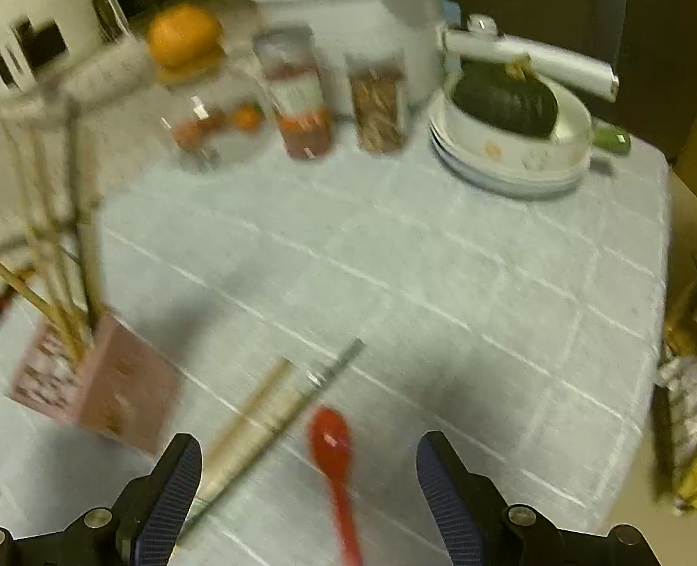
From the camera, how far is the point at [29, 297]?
7.9 in
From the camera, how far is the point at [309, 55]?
12.9 in
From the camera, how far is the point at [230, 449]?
9.7 in
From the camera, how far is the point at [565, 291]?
11.5 in
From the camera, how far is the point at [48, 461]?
9.7 in
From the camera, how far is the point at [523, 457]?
8.8 in
